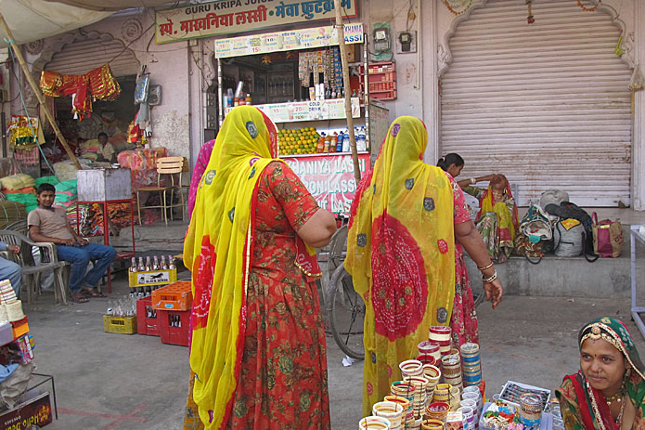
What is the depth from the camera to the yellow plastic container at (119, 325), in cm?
553.9
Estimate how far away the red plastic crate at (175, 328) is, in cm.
517.2
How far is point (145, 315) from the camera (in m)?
5.445
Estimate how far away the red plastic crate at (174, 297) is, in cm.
517.6
